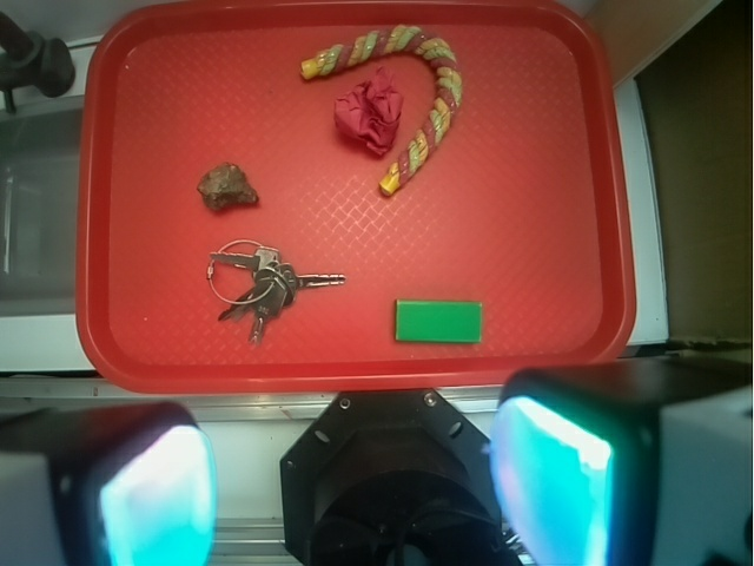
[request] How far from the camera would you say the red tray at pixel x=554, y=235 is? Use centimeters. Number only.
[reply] 29.0
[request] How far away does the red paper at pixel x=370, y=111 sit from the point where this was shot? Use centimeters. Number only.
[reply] 26.3
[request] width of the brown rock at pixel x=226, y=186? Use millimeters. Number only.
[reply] 35
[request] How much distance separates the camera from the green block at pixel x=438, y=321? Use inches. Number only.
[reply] 10.9
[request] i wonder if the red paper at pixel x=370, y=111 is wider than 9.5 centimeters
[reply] Nope.
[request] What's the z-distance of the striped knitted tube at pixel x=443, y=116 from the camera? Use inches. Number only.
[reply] 11.1
